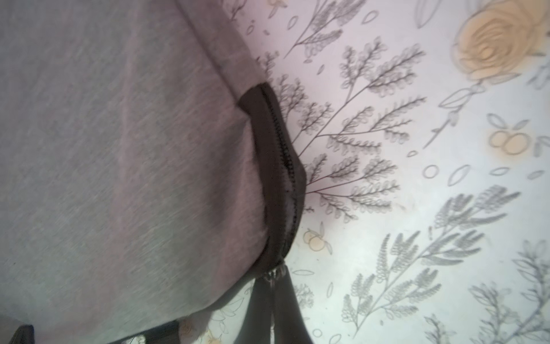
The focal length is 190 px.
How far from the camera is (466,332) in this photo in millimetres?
105

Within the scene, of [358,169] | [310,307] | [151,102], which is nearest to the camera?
[151,102]

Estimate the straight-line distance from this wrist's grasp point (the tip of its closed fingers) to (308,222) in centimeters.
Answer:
3.8

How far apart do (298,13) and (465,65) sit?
8.1 centimetres

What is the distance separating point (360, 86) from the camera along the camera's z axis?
0.322 ft

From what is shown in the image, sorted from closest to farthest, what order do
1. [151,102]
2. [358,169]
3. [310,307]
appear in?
[151,102] < [358,169] < [310,307]

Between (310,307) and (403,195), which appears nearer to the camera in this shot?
(403,195)

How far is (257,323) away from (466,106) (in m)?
0.12

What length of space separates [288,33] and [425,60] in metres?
0.07

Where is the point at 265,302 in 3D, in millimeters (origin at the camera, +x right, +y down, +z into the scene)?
(-3, 45, 71)

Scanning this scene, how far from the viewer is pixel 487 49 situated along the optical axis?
3.24 inches

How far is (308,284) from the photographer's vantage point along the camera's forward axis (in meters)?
0.12

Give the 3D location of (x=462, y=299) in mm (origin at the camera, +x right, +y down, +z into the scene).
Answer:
(101, 64, 102)

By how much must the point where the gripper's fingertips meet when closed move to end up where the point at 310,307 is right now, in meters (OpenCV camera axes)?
(0.025, 0.034, 0.032)

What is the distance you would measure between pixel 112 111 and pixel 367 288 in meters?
0.16

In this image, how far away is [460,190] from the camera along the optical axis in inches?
3.72

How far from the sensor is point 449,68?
88mm

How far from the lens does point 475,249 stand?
9.7cm

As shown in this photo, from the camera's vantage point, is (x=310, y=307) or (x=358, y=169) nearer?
(x=358, y=169)

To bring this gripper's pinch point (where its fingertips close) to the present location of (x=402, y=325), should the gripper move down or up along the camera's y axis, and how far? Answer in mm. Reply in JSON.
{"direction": "down", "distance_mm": 34}

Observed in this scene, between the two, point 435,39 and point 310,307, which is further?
point 310,307

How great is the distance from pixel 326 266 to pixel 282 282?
0.162ft

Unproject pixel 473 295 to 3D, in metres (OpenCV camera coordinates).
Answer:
(0.106, 0.061, 0.101)

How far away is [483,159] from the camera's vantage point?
0.296ft

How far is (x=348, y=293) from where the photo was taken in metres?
0.12

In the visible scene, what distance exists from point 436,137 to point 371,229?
0.05 metres

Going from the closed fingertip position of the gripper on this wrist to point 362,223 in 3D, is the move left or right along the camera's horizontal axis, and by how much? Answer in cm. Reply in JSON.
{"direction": "right", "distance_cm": 5.0}
